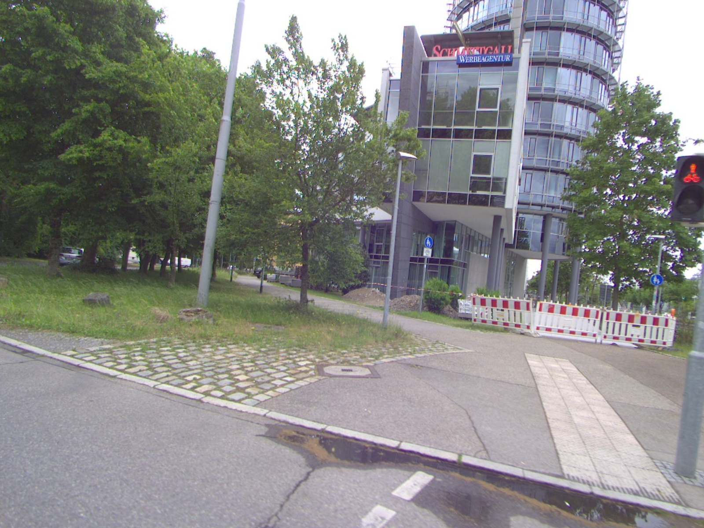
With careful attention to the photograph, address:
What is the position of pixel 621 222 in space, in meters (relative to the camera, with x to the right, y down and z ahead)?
(14.18, -2.11, 22.10)

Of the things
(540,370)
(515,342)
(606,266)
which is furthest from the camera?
(606,266)

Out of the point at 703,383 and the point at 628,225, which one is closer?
the point at 703,383

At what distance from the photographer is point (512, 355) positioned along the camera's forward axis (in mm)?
8575

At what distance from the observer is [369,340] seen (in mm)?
8432

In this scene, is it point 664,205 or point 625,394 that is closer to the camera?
point 625,394

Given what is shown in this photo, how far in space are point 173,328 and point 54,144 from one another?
8759 millimetres

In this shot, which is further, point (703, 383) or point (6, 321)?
point (6, 321)

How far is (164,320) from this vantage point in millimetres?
8031

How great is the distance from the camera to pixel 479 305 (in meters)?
14.3

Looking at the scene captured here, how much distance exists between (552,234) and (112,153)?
42.7 metres

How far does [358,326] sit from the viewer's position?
406 inches

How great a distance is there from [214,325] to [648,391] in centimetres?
743

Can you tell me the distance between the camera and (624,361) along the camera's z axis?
941 cm

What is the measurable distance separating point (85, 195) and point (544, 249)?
4119 centimetres

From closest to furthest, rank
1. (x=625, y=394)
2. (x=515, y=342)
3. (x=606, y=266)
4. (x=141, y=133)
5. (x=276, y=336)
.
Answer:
1. (x=625, y=394)
2. (x=276, y=336)
3. (x=515, y=342)
4. (x=141, y=133)
5. (x=606, y=266)

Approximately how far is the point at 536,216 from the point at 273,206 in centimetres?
4076

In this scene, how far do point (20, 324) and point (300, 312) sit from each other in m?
5.81

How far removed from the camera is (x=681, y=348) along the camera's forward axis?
46.0ft

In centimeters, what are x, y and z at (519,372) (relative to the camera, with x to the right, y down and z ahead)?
(274, 171, 692)

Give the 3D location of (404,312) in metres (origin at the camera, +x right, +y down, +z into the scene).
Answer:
(2.08, 1.85, 16.94)

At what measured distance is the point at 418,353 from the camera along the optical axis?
7563 millimetres

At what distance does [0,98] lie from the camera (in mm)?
13131
